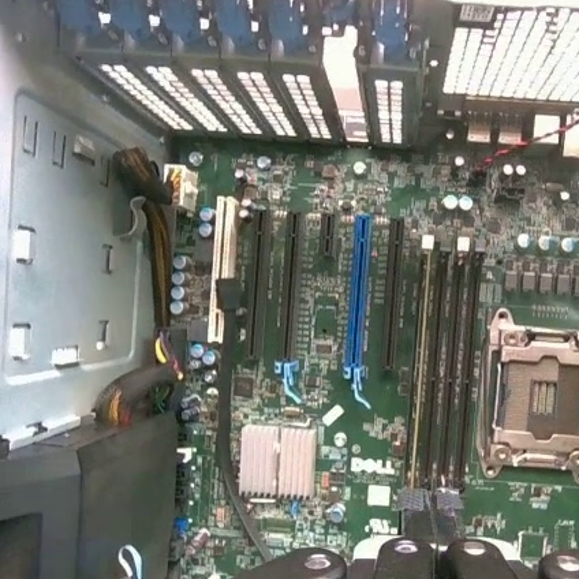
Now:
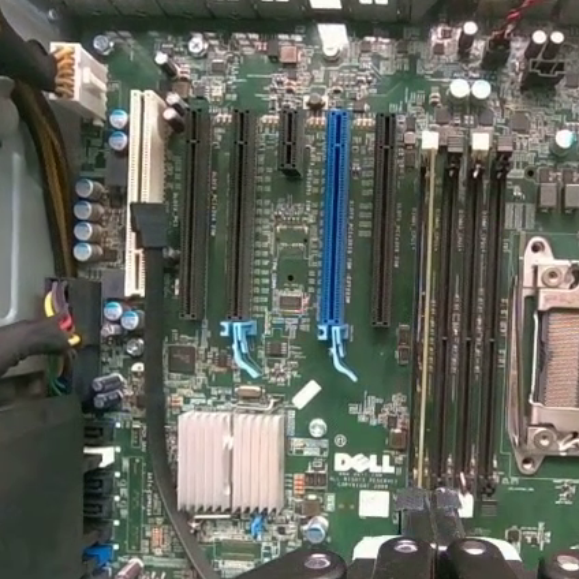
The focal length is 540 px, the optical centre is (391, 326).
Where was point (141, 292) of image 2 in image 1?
[219, 340]
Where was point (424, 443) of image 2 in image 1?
[416, 453]
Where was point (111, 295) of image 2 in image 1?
[195, 339]
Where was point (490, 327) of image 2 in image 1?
[467, 371]
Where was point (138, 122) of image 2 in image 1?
[221, 219]
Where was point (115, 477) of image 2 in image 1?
[191, 469]
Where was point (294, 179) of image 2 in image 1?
[329, 261]
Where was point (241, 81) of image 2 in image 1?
[293, 188]
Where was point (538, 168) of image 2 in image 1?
[505, 259]
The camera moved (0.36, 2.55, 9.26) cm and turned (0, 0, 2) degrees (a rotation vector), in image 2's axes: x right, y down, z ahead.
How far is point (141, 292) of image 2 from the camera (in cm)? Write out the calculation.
Match in image 1: (219, 340)
Lens distortion: small
Without the rotation = (219, 340) rotated by (0, 0, -2) degrees = (220, 346)
Parallax in x = 220 - 141 = 79 px
Pixels from centre = 220 - 391 = -171 px
Depth = (focal length × move right - pixels from centre × move ahead) / parallax = (540 × 0.36 - (-171) × 9.26) / 79 = (194.4 - (-1583.46)) / 79 = 1777.86 / 79 = 22.5 cm
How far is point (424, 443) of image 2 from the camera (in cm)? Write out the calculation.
Match in image 1: (416, 453)
Lens distortion: small
Without the rotation = (416, 453) rotated by (0, 0, -2) degrees = (420, 452)
Parallax in y = 452 - 443 = 9 px, too small to triangulate
Depth by eye ≈ 23.3 cm
